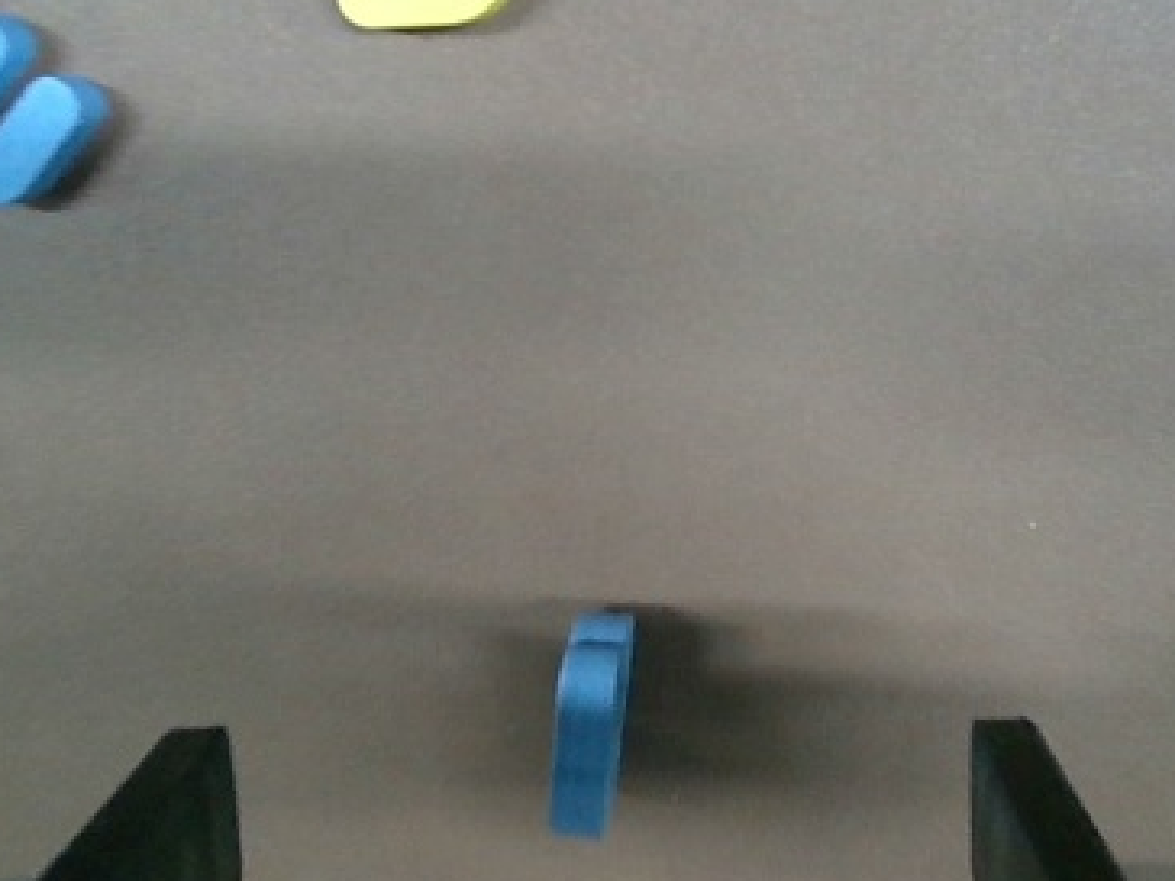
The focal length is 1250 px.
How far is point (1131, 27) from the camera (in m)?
0.173
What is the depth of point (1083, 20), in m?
0.173
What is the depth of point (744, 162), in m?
0.179
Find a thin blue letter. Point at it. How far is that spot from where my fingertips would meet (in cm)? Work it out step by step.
Where the fingertips would meet: at (606, 740), depth: about 16.4 cm
Thin blue letter: at (595, 714), depth: about 17.1 cm
Forward = object depth - fingertip depth = 17.1 - 16.4 = 0.7 cm
Right of the fingertips: about -0.2 cm
Down from the fingertips: about -0.1 cm
Total distance = sqrt(forward^2 + right^2 + down^2) = sqrt(0.7^2 + (-0.2)^2 + (-0.1)^2) = 0.7 cm
